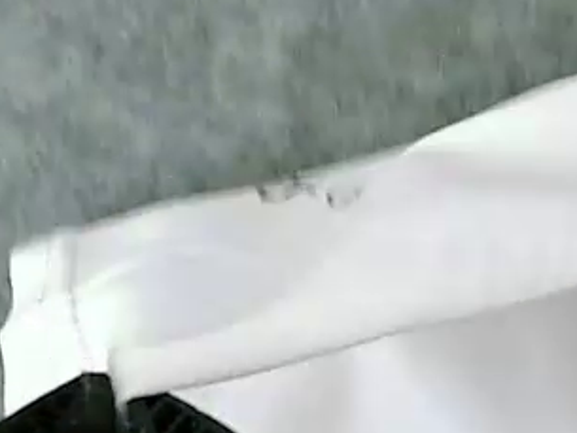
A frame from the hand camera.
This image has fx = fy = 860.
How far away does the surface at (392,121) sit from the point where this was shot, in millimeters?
249 millimeters.

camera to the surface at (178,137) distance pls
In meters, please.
0.250 meters.

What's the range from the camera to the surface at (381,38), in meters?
0.250 meters.

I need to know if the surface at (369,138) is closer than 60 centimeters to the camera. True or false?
True.

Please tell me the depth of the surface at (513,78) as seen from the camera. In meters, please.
0.248 meters.

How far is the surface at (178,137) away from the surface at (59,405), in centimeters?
14.1 centimeters.

